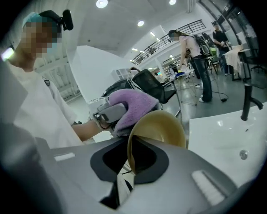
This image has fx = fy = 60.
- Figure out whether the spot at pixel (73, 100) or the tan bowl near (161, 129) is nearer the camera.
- The tan bowl near (161, 129)
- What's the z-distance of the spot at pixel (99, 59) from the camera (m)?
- About 2.18 m
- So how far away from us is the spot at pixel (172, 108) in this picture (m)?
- About 1.36 m
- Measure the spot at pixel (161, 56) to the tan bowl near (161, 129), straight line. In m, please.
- About 6.20 m
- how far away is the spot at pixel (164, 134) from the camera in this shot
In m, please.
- About 0.13 m
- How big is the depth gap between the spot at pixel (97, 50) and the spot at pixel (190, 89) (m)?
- About 0.56 m
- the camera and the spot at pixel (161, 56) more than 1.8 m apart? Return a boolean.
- True
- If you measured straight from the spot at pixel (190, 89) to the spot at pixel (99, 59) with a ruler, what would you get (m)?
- About 3.60 m
